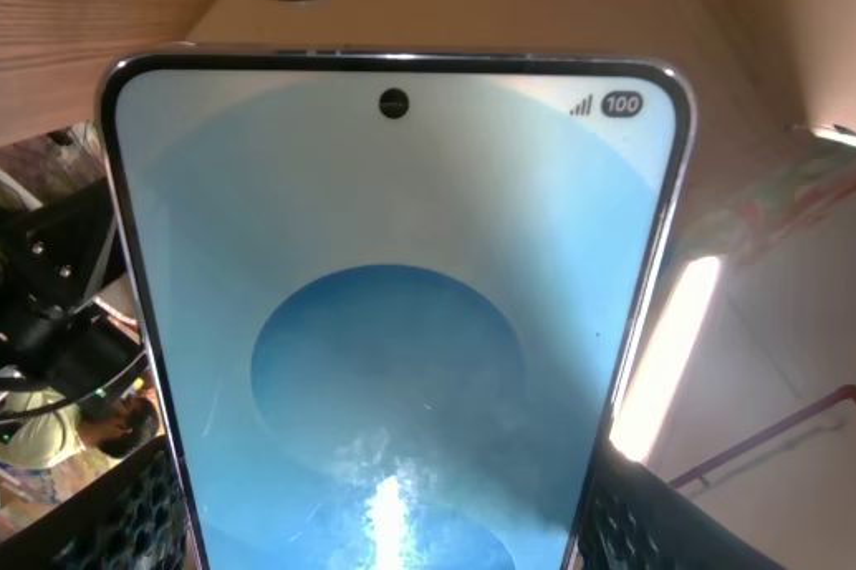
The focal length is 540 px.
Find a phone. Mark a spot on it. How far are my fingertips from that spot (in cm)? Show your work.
Where the fingertips would meet: at (379, 463), depth ≈ 9.5 cm
Phone: at (393, 207), depth ≈ 7.0 cm
Forward = object depth - fingertip depth = 7.0 - 9.5 = -2.5 cm
Right of the fingertips ≈ 0.2 cm
Down from the fingertips ≈ -4.2 cm
Total distance = √(forward² + right² + down²) = √((-2.5)² + 0.2² + (-4.2)²) = 4.9 cm
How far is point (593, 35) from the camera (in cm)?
76.3
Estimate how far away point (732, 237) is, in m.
2.423
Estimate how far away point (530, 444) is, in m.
0.085
